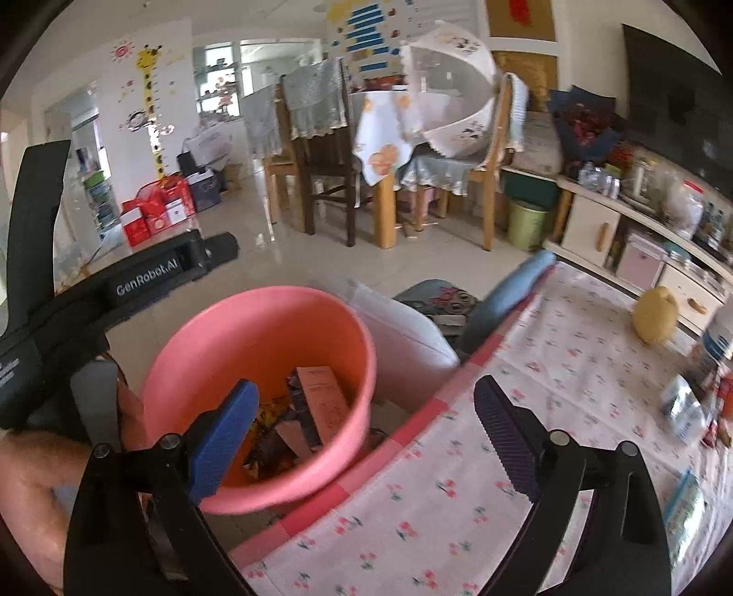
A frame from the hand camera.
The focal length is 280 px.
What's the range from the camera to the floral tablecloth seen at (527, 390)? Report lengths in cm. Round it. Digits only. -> 23
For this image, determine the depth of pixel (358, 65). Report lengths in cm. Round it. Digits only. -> 169
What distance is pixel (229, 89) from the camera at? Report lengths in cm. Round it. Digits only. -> 261
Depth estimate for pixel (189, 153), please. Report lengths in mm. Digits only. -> 2143
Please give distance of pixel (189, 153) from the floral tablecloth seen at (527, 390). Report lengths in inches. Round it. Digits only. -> 126
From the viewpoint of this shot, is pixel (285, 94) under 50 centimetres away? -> no
